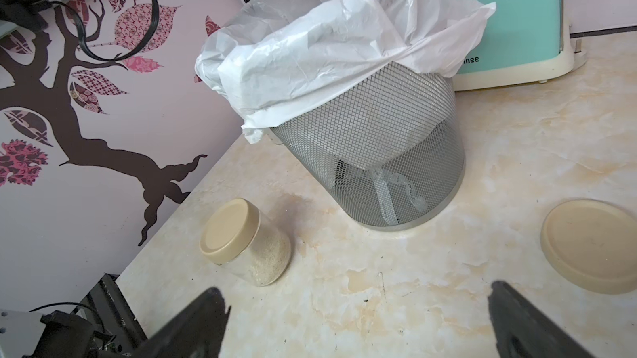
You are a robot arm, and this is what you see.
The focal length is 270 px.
[request] If the jar located at (244, 243) drifted to the right in the image, would it gain clearance from the beige lid located at (597, 248)?
[reply] no
[request] If only the right half of the picture were blacked out, would the beige lid located at (597, 248) be mostly blacked out too?
[reply] yes
